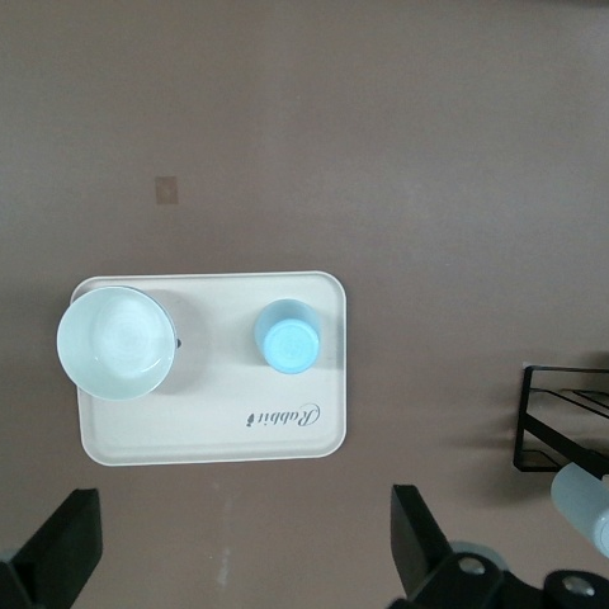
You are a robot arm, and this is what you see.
Operator: The gripper must shift which way to line up with the light blue cup located at [288, 324], left or right?
Robot: right
Operator: If the end effector travels 6 inches straight along where it's pointed, does it stop short of the light blue cup located at [288, 324]?
Robot: yes
